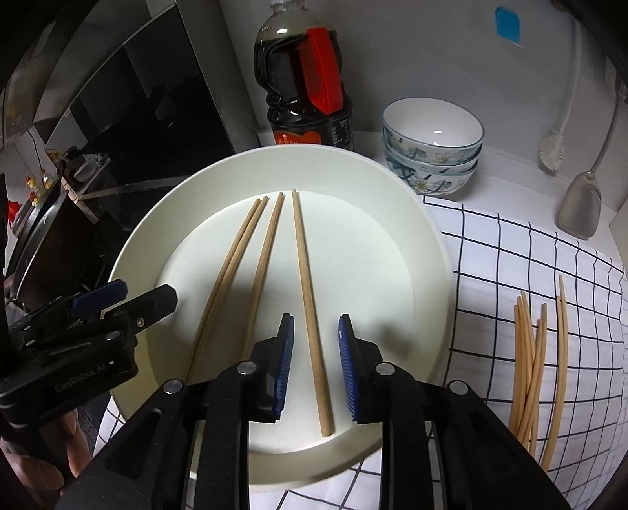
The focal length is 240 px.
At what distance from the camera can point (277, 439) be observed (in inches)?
5.60

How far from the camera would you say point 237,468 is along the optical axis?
0.130 ft

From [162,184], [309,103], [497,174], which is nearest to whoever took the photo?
[309,103]

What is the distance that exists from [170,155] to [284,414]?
42.2cm

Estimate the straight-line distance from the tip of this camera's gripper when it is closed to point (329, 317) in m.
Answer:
0.06

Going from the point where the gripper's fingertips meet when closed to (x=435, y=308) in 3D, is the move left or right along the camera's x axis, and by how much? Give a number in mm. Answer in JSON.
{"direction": "right", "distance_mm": 74}

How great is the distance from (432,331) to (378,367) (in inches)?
2.85

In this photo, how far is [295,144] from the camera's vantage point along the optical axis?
22.4cm

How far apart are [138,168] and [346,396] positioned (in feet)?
1.80

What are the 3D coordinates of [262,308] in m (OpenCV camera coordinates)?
(-0.045, 0.034, 0.200)

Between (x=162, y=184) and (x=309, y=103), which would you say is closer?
(x=309, y=103)

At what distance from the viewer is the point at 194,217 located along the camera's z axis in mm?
257

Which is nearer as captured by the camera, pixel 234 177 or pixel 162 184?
pixel 234 177

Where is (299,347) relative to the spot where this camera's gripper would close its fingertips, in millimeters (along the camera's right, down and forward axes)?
(-13, 25, 49)

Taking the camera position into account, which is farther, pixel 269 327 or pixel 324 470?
pixel 269 327

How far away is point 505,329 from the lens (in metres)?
0.17

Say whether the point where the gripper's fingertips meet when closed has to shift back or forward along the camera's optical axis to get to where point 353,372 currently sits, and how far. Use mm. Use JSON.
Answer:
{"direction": "back", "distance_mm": 49}

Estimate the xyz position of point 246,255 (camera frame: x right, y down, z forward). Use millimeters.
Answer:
(-68, -12, 231)

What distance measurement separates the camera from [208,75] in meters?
0.21

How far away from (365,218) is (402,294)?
0.09 m

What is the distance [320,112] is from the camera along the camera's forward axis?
216 mm

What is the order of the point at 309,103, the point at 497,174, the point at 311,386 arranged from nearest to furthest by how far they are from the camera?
the point at 311,386, the point at 309,103, the point at 497,174

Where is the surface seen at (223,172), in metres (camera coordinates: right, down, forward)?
(-0.103, -0.106, 0.241)

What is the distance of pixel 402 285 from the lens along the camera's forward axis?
191 millimetres

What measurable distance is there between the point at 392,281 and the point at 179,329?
7.84 inches

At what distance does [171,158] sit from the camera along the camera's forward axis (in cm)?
34.1

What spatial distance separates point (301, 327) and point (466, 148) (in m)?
0.22
